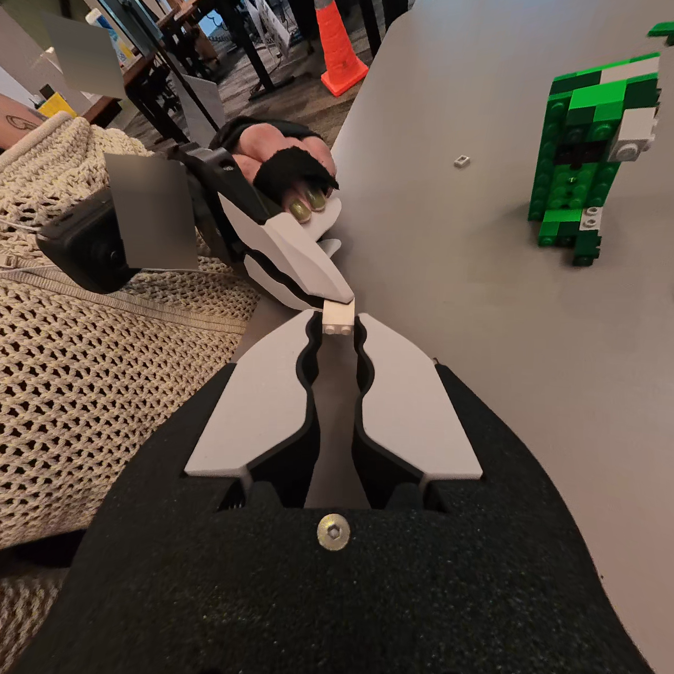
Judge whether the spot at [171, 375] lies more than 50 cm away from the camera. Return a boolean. False
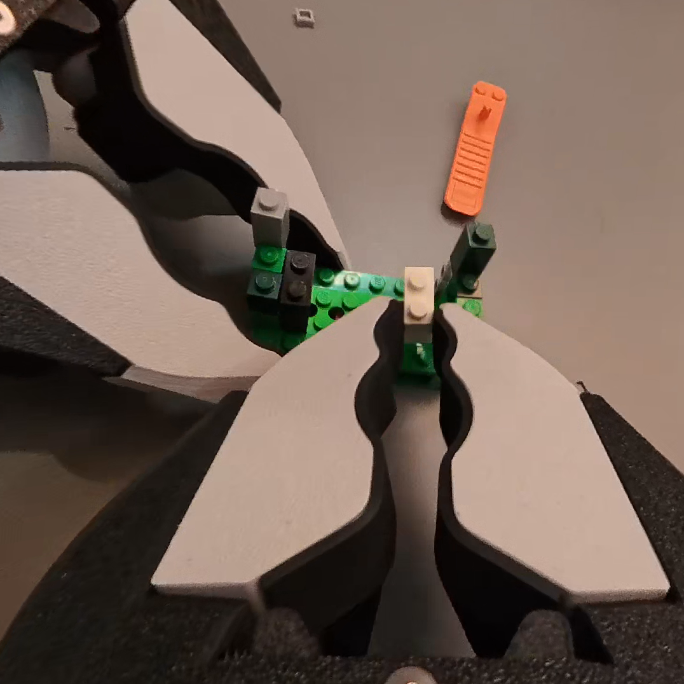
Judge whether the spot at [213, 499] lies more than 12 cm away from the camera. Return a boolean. False
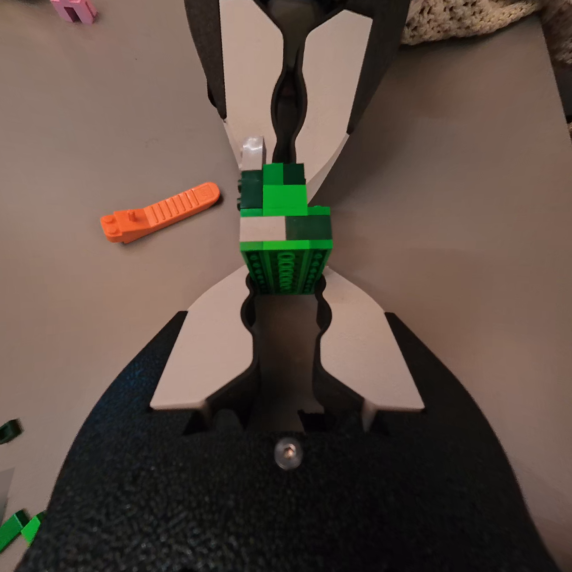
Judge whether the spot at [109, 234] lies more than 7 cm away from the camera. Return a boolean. True
